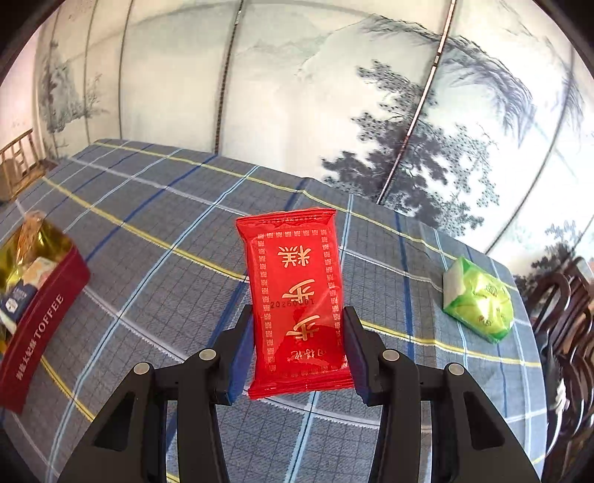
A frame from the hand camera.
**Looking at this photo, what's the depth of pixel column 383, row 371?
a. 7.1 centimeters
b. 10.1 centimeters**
a. 7.1 centimeters

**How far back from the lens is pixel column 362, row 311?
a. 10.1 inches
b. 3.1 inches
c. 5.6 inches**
a. 10.1 inches

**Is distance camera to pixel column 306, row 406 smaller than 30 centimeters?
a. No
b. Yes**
b. Yes

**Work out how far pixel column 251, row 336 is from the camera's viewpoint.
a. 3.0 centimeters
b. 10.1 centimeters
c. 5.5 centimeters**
b. 10.1 centimeters

